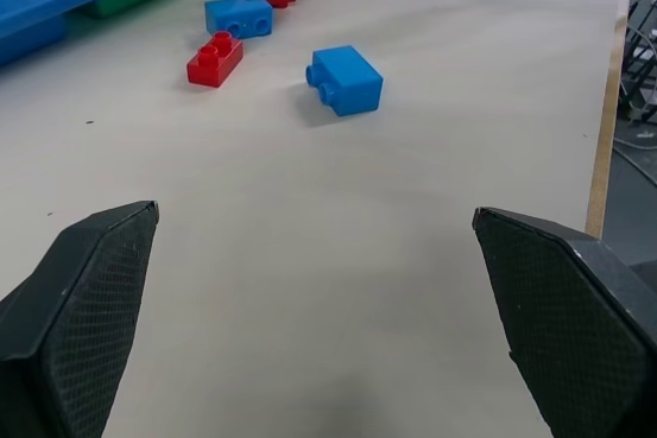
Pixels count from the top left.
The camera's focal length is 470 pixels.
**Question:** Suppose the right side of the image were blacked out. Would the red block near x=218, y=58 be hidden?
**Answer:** no

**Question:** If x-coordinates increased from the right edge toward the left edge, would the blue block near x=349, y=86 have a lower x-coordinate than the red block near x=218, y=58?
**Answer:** yes

